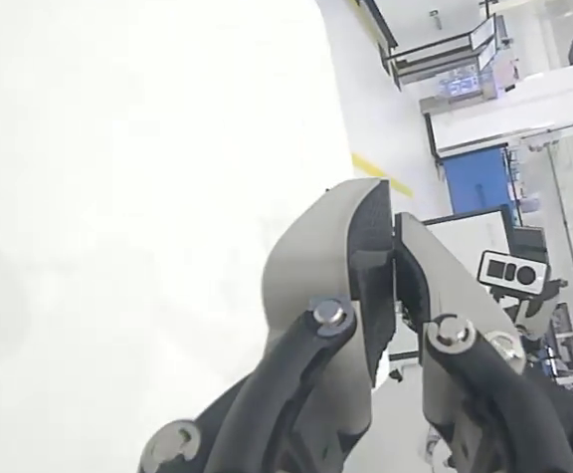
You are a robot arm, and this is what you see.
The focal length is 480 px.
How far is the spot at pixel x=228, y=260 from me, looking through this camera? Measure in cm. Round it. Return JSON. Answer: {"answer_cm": 37}
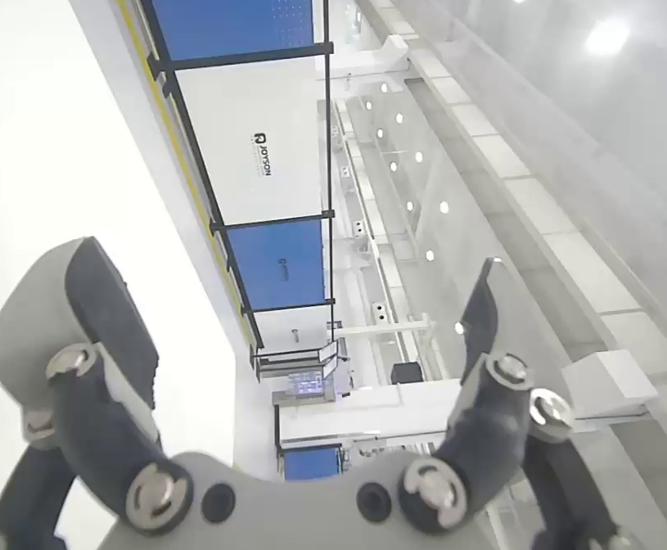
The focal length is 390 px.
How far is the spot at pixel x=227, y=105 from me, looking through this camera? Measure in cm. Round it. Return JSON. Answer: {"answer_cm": 217}
